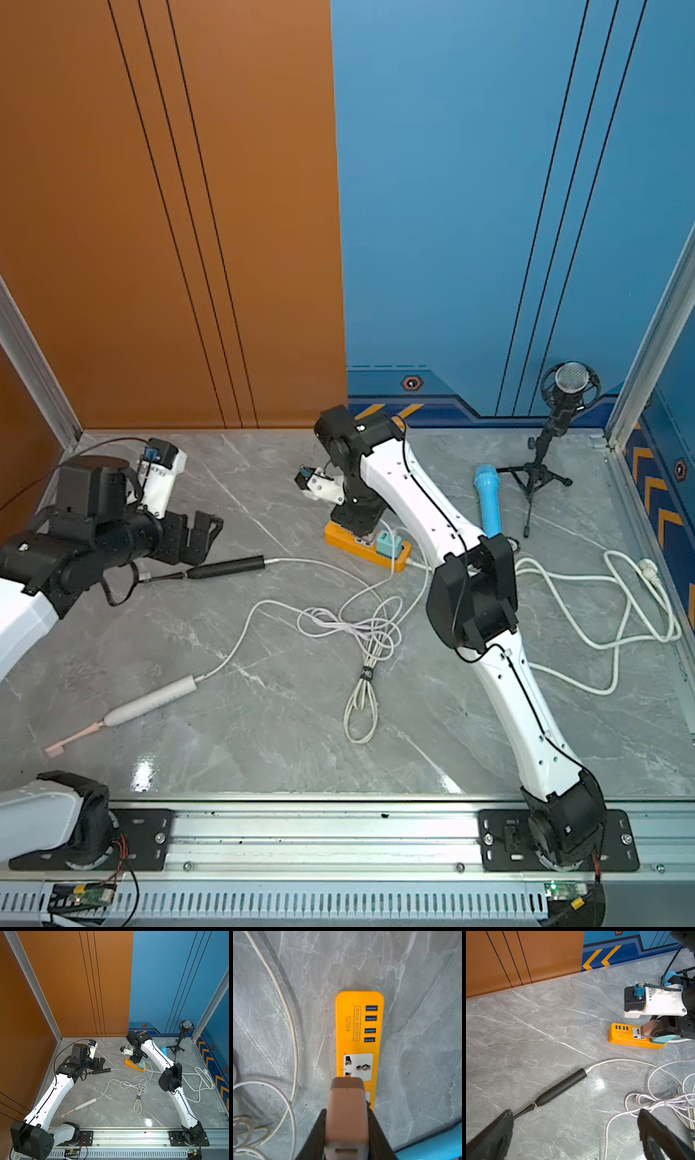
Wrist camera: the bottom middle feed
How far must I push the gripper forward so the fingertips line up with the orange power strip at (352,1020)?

about 6.3cm

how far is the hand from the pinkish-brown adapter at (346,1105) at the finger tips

about 1.6cm

